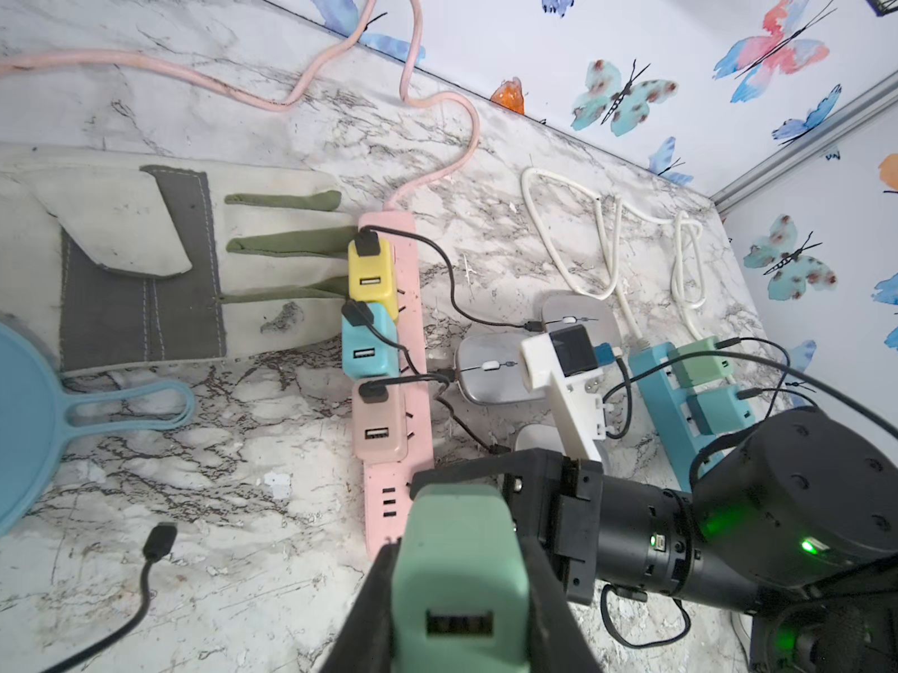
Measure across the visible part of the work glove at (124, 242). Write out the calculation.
True size: about 13.5 cm
Edges: (113, 367), (132, 154)
Apparent size = sqrt((132 - 113)^2 + (367 - 154)^2) = 214 px
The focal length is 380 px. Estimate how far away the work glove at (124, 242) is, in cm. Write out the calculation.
Depth = focal length * true size / apparent size = 380 * 13.5 / 214 = 24.0 cm
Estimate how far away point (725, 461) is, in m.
0.177
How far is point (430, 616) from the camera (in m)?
0.068
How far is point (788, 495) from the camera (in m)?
0.144
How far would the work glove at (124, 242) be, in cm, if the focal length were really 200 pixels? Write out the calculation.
Depth = focal length * true size / apparent size = 200 * 13.5 / 214 = 12.6 cm
